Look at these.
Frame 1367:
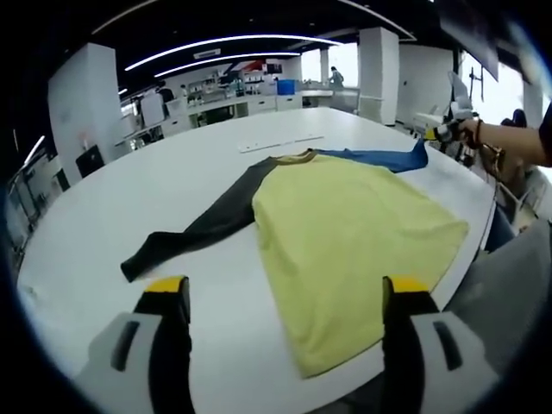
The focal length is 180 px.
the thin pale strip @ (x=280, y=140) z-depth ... 59.7 cm
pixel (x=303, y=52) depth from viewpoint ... 514.4 cm
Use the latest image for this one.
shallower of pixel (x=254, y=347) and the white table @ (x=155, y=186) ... pixel (x=254, y=347)
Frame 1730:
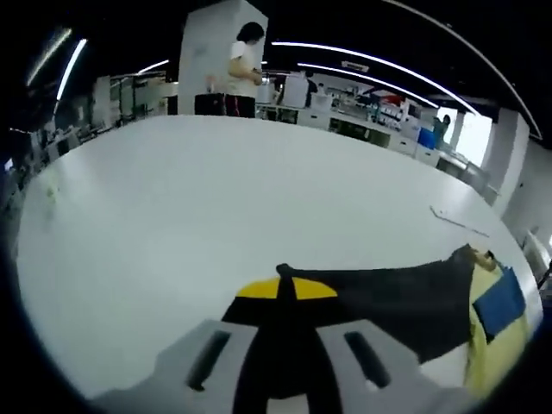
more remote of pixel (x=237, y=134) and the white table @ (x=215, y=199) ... pixel (x=237, y=134)
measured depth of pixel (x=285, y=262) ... 18.8 cm
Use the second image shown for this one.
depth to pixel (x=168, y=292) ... 13.2 cm
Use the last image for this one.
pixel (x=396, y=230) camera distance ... 25.7 cm
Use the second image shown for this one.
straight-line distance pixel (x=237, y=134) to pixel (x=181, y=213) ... 47.3 cm
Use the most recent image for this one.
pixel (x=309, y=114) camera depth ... 200.4 cm
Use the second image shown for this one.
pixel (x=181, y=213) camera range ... 22.8 cm
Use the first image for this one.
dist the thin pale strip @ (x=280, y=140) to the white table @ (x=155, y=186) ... 42.6 cm
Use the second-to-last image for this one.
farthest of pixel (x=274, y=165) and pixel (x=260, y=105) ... pixel (x=260, y=105)
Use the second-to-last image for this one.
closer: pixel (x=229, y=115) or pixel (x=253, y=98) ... pixel (x=253, y=98)
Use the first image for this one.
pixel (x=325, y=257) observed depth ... 22.3 cm
